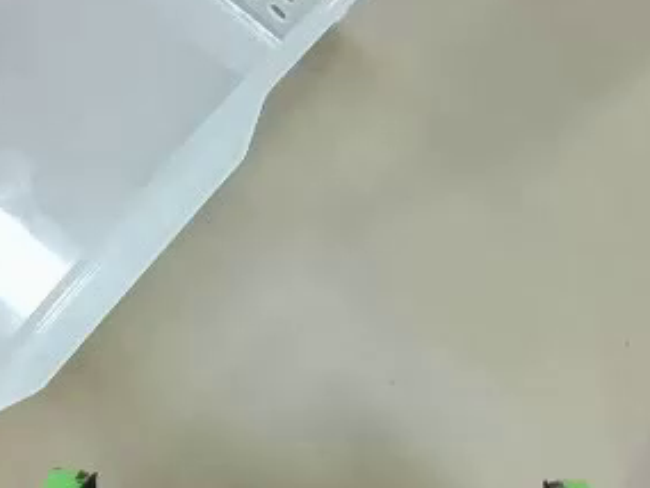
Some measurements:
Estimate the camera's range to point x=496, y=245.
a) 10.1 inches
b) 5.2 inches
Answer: a)
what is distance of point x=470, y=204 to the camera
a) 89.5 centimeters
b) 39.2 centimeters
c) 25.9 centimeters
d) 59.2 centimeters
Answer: c)
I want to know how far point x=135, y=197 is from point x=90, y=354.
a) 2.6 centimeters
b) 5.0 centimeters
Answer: b)
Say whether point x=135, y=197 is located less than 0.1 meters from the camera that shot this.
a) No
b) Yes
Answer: a)
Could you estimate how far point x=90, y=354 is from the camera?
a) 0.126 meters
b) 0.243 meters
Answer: b)
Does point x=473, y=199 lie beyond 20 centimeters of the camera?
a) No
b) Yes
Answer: b)
